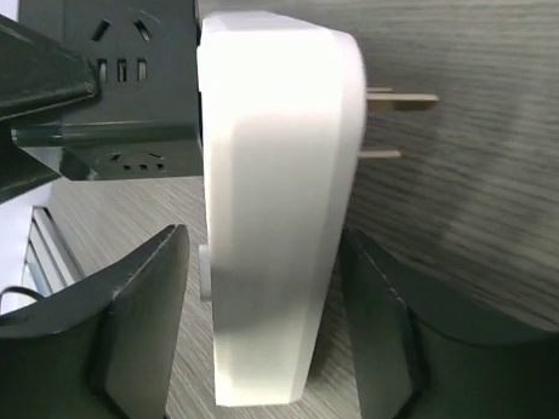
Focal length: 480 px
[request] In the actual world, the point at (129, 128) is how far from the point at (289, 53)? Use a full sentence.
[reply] The straight-line distance between the point at (129, 128) and the point at (289, 53) is 0.07 metres.
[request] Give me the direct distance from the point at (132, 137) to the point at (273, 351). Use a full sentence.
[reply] The straight-line distance between the point at (132, 137) and the point at (273, 351) is 0.08 metres.
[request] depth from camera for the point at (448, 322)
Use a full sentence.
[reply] The z-distance from the camera to the point at (448, 322) is 0.08 metres.
